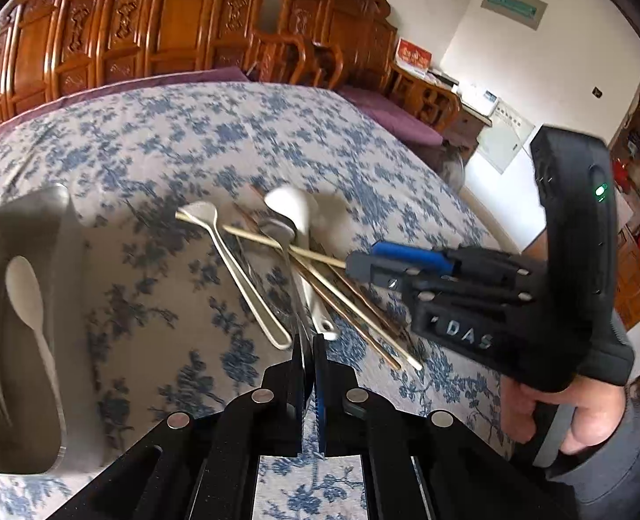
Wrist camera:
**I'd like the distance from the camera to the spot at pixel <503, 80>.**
1.158 metres.

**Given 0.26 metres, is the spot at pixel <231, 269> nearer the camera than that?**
Yes.

